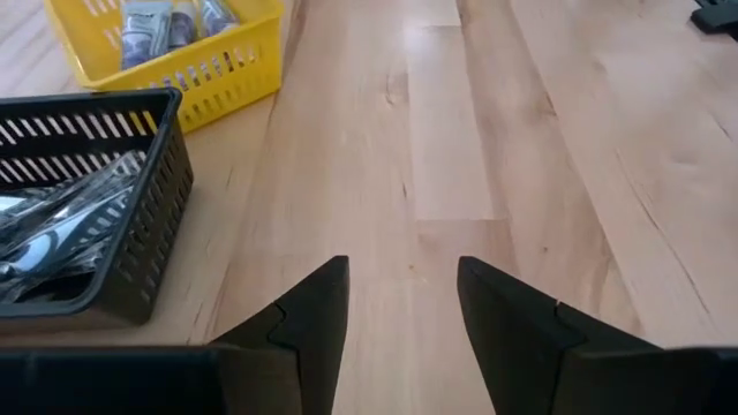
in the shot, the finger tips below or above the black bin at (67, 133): Below.
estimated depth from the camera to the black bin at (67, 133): 189 millimetres.
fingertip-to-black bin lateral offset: 166 millimetres to the left.
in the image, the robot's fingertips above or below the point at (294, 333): Above.
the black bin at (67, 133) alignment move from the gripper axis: 166 millimetres to the left, 28 millimetres up.
